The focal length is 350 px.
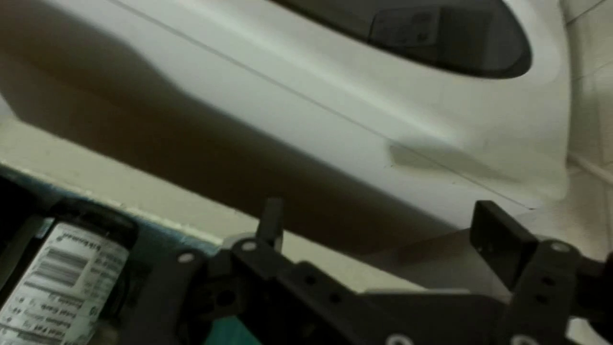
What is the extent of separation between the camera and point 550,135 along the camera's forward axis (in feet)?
0.83

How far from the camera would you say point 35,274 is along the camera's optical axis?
0.526 feet

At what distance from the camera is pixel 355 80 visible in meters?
0.21

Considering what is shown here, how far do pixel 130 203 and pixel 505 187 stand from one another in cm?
23.8

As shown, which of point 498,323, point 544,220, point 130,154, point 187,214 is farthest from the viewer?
point 130,154

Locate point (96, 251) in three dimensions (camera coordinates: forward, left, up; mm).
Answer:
(174, 105, -38)

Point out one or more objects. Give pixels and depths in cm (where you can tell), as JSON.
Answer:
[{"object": "labelled bottle", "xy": [67, 278], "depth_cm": 16.4}, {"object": "cup", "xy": [232, 331]}]

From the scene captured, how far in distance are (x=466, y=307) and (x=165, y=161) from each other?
0.35 meters

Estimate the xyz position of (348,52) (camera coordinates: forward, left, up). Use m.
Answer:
(0.212, -0.024, 0.073)

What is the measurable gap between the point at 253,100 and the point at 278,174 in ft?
0.33

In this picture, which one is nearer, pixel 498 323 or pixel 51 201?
pixel 498 323

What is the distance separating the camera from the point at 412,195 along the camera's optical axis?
0.29 meters

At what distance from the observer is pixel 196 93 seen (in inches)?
9.96

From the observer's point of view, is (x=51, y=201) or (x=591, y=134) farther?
(x=591, y=134)

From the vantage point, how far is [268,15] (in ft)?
0.67

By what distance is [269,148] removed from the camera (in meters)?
0.29

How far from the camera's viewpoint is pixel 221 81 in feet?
0.77

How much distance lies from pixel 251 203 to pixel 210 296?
0.31 meters
